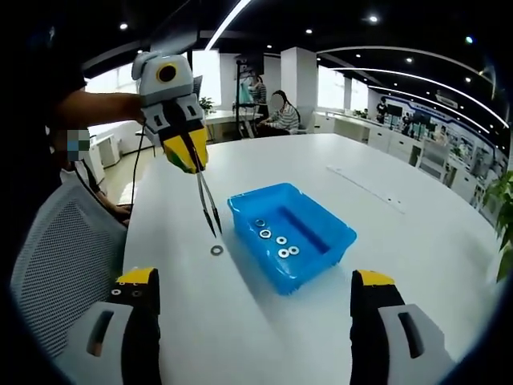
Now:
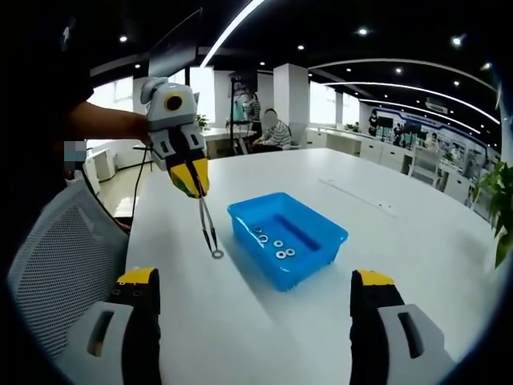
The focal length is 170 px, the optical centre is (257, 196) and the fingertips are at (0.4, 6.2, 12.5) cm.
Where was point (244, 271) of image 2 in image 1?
[244, 270]
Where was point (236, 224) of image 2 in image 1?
[237, 217]
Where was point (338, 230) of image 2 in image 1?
[346, 230]
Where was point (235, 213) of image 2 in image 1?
[236, 205]
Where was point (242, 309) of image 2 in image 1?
[241, 312]
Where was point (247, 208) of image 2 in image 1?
[249, 200]
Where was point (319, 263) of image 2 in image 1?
[324, 264]
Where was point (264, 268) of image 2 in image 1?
[265, 267]
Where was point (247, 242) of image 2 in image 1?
[248, 238]
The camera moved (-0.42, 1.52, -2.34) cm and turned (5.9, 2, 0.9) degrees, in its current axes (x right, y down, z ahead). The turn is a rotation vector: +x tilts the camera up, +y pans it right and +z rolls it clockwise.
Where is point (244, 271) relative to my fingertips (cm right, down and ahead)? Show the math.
Match in image 1: (244, 270)
Lens distortion: small
Without the rotation = (244, 270) rotated by (-5.9, -2, -0.9) degrees = (239, 292)
Disparity in y = 292 - 271 = 21 px
Pixels from centre = 292 - 196 = 96 px
Depth = (focal length * move down - pixels from centre * move ahead) / disparity = (170 * 1.52 - 96 * (-2.34)) / 21 = (258.4 - (-224.64)) / 21 = 483.04 / 21 = 23.0 cm
Right of the camera: about -1.9 cm
Down from the camera: about 11.0 cm
Offset = (right, down, depth) - fingertips = (-1.9, 11.0, 23.0) - (0.4, 6.2, 12.5) = (-2.3, 4.8, 10.5) cm
Between the fingers? no
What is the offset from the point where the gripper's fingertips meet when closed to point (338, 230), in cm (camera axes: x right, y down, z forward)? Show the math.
Match in image 1: (346, 230)
Lens distortion: noticeable, but triangulation still works here
Without the rotation = (346, 230) rotated by (-5.9, -2, -0.9) degrees = (341, 246)
Disparity in y = 246 - 230 = 16 px
Pixels from centre = 246 - 196 = 50 px
Depth = (focal length * move down - pixels from centre * move ahead) / disparity = (170 * 1.52 - 50 * (-2.34)) / 16 = (258.4 - (-117)) / 16 = 375.4 / 16 = 23.5 cm
Right of the camera: about 12.4 cm
Down from the camera: about 5.3 cm
Offset = (right, down, depth) - fingertips = (12.4, 5.3, 23.5) - (0.4, 6.2, 12.5) = (12.0, -0.9, 11.0) cm
Between the fingers? no
